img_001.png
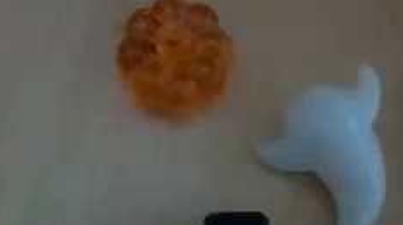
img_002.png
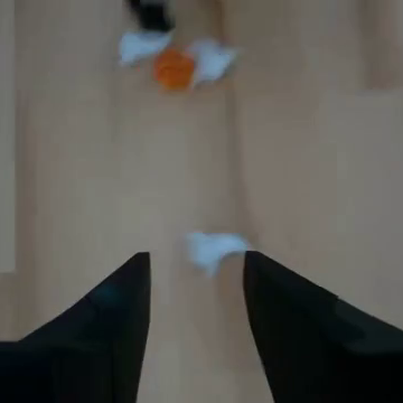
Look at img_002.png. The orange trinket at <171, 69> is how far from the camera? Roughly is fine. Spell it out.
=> Twenty-two centimetres
